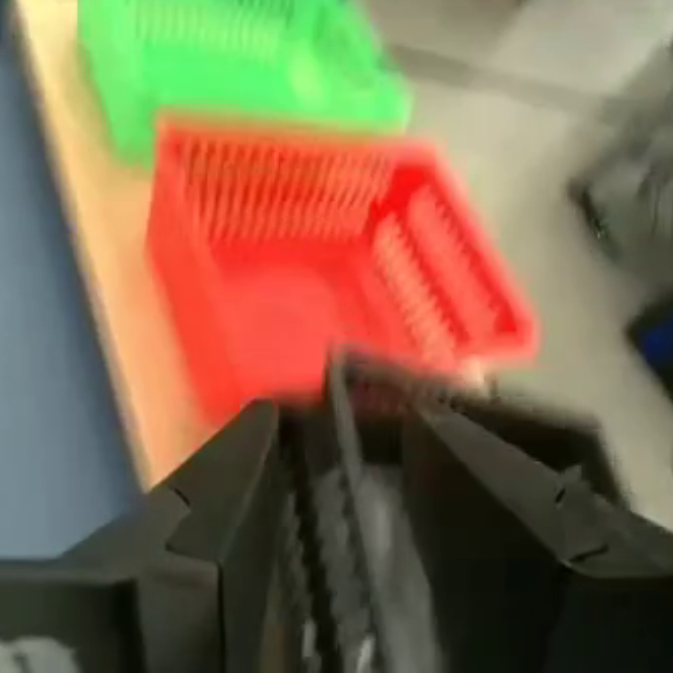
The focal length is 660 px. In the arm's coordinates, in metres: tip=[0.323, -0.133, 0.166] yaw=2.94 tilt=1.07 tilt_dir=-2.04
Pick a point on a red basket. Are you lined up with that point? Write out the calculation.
Red basket: at (316, 242)
Where the gripper would land, going straight down: (90, 623)
Gap right in the image ≈ 0.067 m
Gap up in the image ≈ 0.167 m
Image right, in the arm's axes = (cos(yaw), sin(yaw)) = (cos(2.94), sin(2.94)) = (-0.980, 0.200)
Image up, in the arm's axes = (-sin(yaw), cos(yaw)) = (-0.200, -0.980)
Move = gap right × image right + gap up × image up = 0.067 × (-0.980, 0.200) + 0.167 × (-0.200, -0.980) = (-0.099, -0.150) m
Target = tip + move = (0.323, -0.133) + (-0.099, -0.150) = (0.224, -0.283) m
Length of the move = √((-0.099)² + (-0.150)²) = 0.180 m
Lined up (within 0.02 m)? 0.180 ≥ 0.02, so no
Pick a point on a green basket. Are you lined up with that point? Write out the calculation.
Green basket: at (220, 33)
Where the gripper would land, going straight down: (90, 623)
Gap right in the image ≈ 0.005 m
Gap up in the image ≈ 0.290 m
Image right, in the arm's axes = (cos(yaw), sin(yaw)) = (cos(2.94), sin(2.94)) = (-0.980, 0.200)
Image up, in the arm's axes = (-sin(yaw), cos(yaw)) = (-0.200, -0.980)
Move = gap right × image right + gap up × image up = 0.005 × (-0.980, 0.200) + 0.290 × (-0.200, -0.980) = (-0.063, -0.283) m
Target = tip + move = (0.323, -0.133) + (-0.063, -0.283) = (0.260, -0.416) m
Length of the move = √((-0.063)² + (-0.283)²) = 0.290 m
Lined up (within 0.02 m)? 0.290 ≥ 0.02, so no
